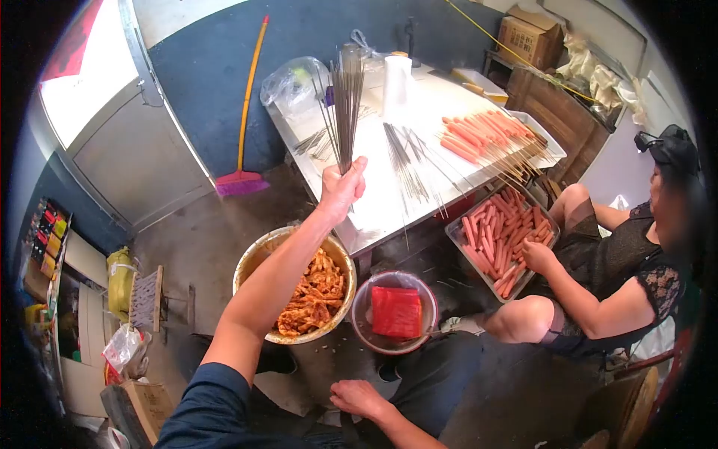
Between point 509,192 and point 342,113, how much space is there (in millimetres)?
723

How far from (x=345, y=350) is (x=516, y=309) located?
0.580 meters

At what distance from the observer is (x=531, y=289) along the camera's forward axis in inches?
22.81

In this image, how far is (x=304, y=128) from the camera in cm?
63.6

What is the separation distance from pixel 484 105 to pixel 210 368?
99.1 centimetres

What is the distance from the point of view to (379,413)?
0.312 meters

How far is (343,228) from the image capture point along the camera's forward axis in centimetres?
46.1

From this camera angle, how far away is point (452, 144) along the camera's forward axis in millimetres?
557

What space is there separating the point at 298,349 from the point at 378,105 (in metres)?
0.869

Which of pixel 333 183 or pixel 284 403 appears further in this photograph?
pixel 284 403

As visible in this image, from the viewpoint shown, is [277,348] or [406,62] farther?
[277,348]

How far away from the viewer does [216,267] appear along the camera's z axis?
36.74 inches

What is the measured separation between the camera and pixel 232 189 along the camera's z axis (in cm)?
103.3

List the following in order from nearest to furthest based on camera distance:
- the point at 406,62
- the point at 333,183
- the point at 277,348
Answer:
the point at 333,183 < the point at 406,62 < the point at 277,348

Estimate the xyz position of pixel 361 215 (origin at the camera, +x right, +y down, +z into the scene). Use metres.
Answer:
(0.008, -0.031, 0.457)

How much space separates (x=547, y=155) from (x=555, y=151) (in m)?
0.189

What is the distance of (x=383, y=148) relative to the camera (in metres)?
0.568

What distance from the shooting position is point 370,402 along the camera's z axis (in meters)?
0.331

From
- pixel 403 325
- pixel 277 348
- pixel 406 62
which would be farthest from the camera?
pixel 277 348

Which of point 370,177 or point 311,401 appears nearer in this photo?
point 370,177

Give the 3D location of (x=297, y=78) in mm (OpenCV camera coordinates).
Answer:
(-210, -535, 661)

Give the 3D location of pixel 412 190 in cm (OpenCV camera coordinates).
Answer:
(12.0, -8.7, 48.7)

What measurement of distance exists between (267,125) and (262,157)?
0.174 metres
